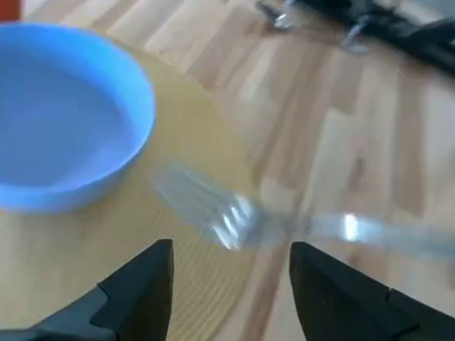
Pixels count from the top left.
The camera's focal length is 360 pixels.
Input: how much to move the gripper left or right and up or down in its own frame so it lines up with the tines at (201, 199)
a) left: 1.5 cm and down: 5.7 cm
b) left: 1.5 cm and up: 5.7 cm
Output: a
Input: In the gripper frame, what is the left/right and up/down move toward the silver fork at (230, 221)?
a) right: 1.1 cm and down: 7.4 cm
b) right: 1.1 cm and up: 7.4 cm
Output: a
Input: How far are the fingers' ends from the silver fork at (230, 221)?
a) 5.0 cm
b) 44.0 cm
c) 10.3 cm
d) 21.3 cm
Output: d
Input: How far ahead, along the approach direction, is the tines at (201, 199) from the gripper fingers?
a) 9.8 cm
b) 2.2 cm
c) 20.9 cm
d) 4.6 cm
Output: c
